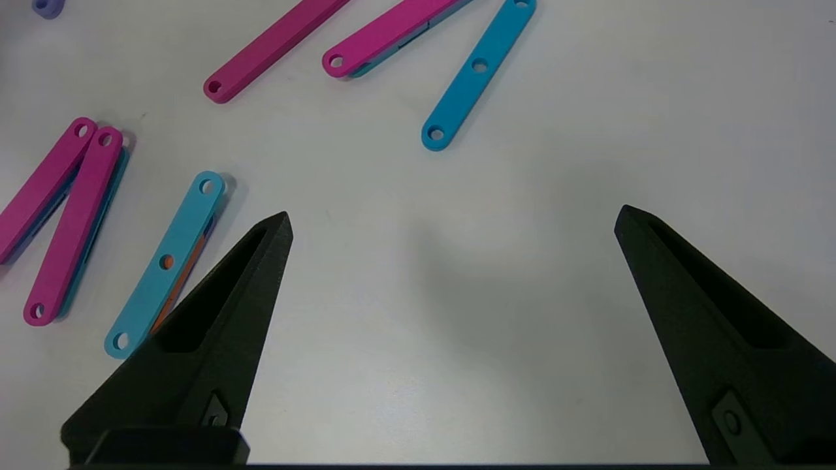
1. Swinging the camera left or right would put the blue strip at [192, 217] closer to the centre of view. Which is it? Format: JSON
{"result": "left"}
2. Trimming the image from the top edge downward, which of the pink strip at [48, 294] or the blue strip at [192, 217] stays visible longer? Format: JSON
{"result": "the pink strip"}
3. The blue strip at [192, 217] lands on which side, left or right, if the image is flipped side-to-side? Format: JSON
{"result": "right"}
